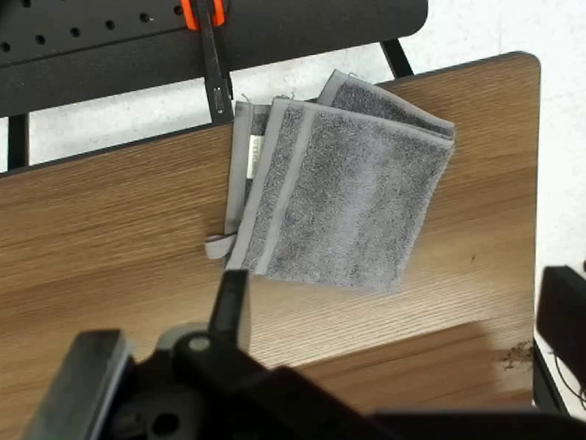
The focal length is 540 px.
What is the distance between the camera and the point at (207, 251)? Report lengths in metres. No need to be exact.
~0.50 metres
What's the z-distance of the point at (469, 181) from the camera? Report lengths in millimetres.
~499 millimetres
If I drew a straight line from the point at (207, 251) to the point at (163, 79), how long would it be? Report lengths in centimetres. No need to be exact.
~16 centimetres
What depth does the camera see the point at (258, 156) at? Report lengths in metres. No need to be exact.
~0.46 metres
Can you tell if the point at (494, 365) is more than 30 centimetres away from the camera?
yes
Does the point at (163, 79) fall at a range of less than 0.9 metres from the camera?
yes
